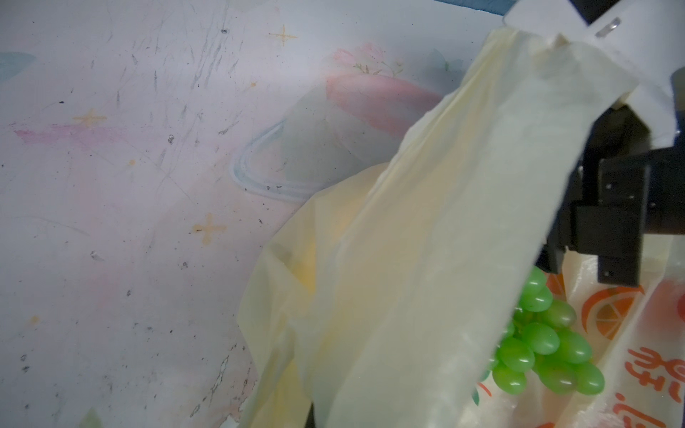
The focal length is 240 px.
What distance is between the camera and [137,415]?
14.3cm

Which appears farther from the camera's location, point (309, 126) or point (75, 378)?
point (309, 126)

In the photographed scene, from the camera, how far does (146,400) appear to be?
0.479 feet

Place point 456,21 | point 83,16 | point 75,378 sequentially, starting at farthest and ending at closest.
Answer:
point 456,21, point 83,16, point 75,378

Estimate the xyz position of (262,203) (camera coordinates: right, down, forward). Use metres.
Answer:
(-0.061, -0.014, 0.196)

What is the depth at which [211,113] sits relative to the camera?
0.703ft

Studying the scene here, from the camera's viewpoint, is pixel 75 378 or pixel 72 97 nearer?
pixel 75 378

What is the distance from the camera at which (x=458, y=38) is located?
0.305m

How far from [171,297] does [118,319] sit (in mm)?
32

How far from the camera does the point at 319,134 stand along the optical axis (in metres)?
0.225

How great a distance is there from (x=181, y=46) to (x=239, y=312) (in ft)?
0.795

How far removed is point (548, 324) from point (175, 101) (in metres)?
0.317

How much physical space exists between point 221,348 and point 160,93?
208mm

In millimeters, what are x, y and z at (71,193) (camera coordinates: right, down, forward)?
(-195, -20, 175)

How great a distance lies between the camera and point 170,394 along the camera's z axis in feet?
0.488

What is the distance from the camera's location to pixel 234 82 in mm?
229

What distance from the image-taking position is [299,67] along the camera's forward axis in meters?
0.247

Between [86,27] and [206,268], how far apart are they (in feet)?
0.809

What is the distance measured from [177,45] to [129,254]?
19.2 cm

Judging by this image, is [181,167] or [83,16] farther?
[83,16]

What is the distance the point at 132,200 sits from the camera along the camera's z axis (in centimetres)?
18.1

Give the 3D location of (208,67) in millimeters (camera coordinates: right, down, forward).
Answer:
(-123, -138, 230)

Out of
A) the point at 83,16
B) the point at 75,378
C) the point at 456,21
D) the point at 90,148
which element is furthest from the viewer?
the point at 456,21
